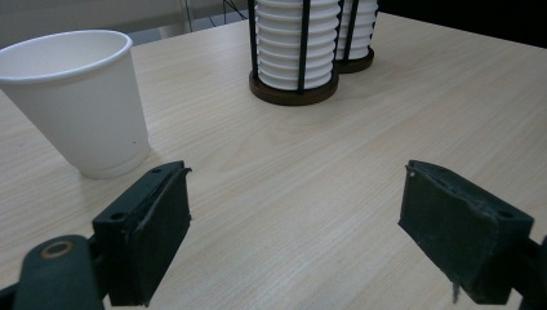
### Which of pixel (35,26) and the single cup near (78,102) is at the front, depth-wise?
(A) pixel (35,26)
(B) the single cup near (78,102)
(B) the single cup near (78,102)

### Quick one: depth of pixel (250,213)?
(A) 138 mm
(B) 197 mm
(B) 197 mm

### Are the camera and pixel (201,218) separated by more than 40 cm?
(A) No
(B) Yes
(A) No

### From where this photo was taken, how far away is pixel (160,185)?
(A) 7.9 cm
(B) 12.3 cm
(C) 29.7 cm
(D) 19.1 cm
(A) 7.9 cm

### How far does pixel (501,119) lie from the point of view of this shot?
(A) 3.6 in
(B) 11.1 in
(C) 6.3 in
(B) 11.1 in

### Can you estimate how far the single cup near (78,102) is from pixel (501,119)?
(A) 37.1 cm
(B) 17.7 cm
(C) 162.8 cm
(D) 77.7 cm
(A) 37.1 cm

